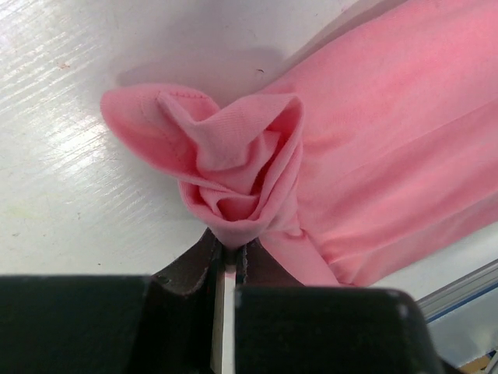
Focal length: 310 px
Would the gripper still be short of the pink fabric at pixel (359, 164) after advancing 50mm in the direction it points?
No.
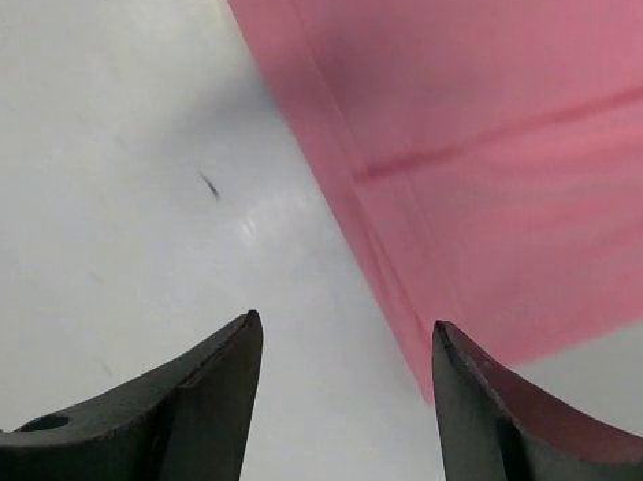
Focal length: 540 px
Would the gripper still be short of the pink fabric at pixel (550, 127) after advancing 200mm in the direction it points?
No.
